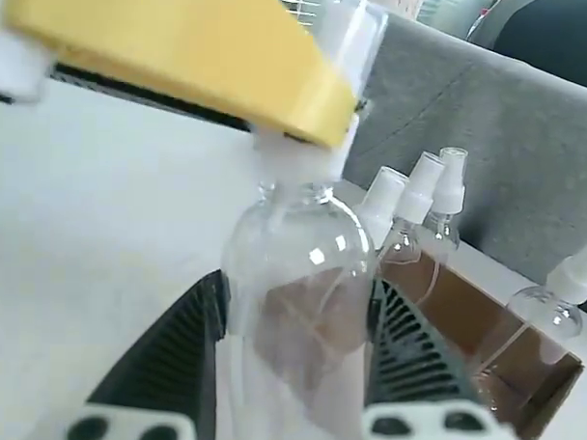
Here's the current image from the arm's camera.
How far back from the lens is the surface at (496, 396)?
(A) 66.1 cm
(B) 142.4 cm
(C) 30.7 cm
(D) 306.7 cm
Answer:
C
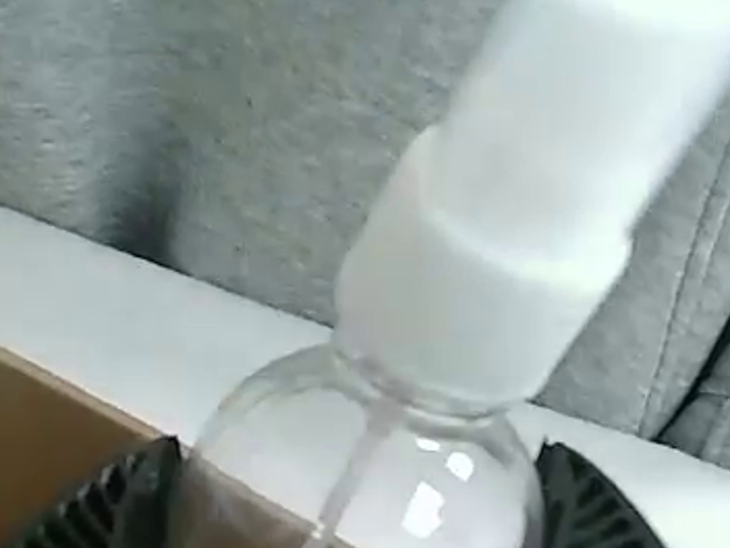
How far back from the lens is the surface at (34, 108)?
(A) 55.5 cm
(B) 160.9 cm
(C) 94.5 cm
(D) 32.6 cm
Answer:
D
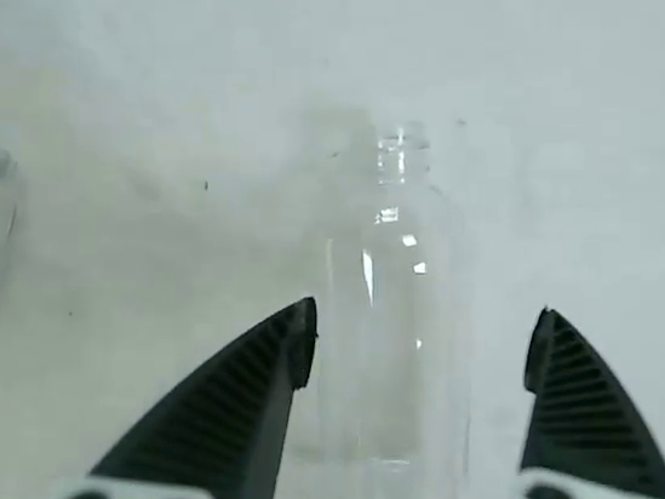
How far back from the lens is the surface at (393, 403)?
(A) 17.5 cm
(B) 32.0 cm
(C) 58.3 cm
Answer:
A
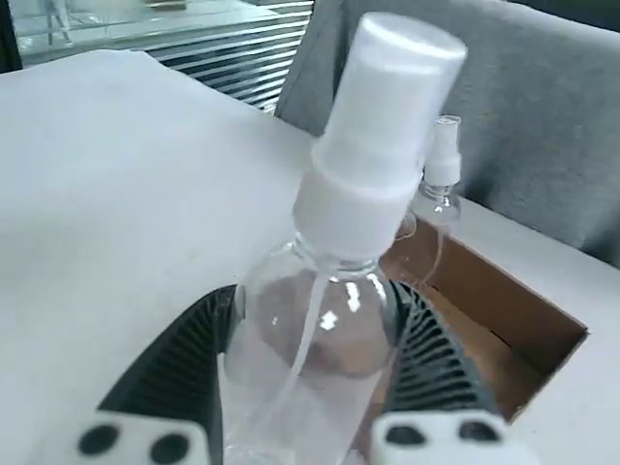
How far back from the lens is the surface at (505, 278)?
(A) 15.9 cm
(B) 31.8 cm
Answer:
B
